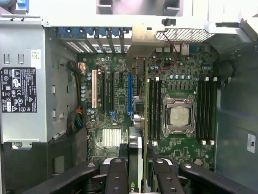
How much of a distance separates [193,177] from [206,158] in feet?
1.131

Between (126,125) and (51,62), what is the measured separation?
21.1cm

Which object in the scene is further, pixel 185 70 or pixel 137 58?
pixel 185 70

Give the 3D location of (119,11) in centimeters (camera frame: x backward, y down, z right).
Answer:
(-37.5, -20.7, -2.2)

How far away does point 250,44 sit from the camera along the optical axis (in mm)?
245

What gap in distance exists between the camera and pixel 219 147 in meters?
0.364

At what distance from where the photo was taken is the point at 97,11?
1.231 feet

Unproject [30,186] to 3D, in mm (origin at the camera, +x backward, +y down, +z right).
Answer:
(-231, 128, -144)

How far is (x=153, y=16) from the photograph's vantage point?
0.711 ft

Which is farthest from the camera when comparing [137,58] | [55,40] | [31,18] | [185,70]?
[185,70]

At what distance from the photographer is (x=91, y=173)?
0.091m

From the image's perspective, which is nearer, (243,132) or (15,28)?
(15,28)

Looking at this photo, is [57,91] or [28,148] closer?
[28,148]

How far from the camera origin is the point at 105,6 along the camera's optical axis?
338mm

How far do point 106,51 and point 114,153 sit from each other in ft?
0.775

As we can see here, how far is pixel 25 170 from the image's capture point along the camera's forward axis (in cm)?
23.0

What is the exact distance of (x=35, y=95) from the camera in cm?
22.5

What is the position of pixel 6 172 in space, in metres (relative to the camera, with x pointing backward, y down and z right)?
(-0.230, 0.108, -0.179)

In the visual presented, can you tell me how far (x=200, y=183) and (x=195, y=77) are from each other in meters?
0.320

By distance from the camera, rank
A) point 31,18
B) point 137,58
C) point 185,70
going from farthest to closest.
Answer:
point 185,70, point 31,18, point 137,58

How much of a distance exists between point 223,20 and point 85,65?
0.279 meters

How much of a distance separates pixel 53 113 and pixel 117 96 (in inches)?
6.19

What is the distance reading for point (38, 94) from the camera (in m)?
0.225
